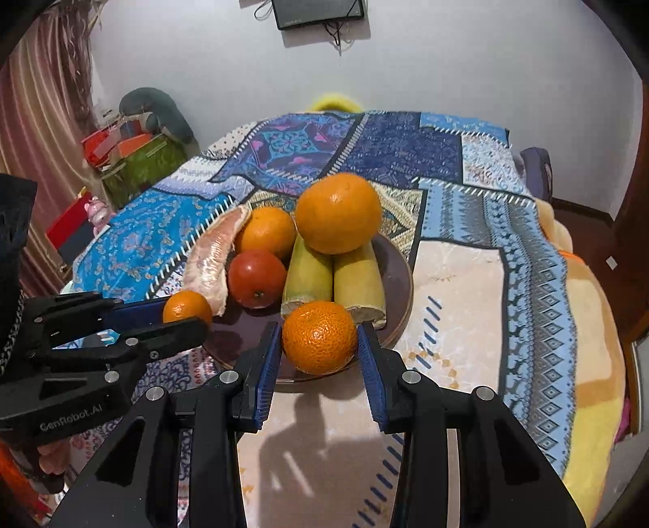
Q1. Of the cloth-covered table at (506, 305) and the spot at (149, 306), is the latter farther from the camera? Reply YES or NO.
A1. NO

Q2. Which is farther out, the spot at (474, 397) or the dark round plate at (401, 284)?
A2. the dark round plate at (401, 284)

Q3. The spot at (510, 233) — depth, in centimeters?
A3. 22.2 cm

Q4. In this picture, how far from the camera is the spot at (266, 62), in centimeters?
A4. 91.7 cm

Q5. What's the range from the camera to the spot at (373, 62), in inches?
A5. 33.0 in

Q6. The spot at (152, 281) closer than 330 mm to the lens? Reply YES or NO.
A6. YES

